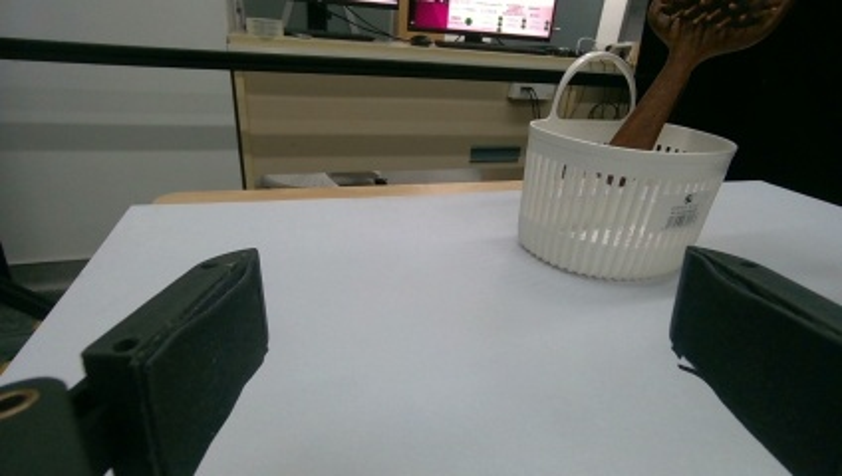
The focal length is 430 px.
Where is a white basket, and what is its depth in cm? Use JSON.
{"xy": [614, 203], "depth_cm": 29.7}
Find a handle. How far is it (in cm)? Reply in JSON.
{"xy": [630, 78], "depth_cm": 37.1}
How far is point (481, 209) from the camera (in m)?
0.448
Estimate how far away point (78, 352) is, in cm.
21.9
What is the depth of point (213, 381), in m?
0.071
